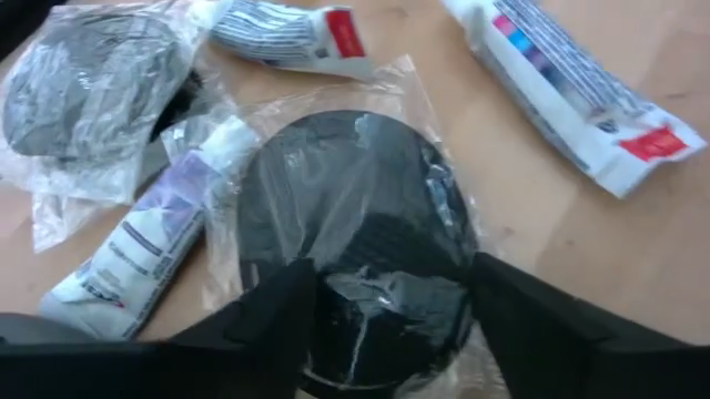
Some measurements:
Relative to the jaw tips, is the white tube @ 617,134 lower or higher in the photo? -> higher
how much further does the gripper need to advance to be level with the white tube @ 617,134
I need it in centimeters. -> 1.5
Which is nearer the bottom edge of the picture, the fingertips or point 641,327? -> point 641,327
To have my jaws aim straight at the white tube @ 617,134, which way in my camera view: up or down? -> up
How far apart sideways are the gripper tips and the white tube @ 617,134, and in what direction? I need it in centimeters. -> 7.0 right
